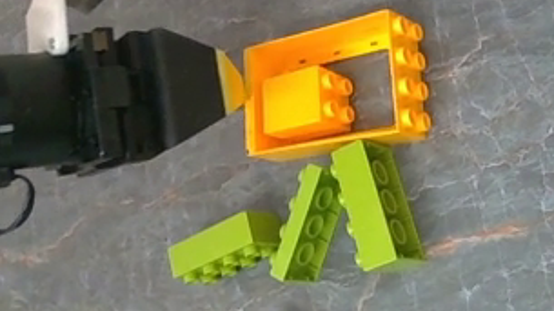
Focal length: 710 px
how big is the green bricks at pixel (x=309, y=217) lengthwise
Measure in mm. 64 millimeters
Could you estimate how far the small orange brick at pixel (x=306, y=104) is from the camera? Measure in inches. 15.2 inches
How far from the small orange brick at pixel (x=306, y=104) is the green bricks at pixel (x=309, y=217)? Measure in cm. 6.1 centimeters
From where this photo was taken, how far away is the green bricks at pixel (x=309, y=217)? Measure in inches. 15.0 inches
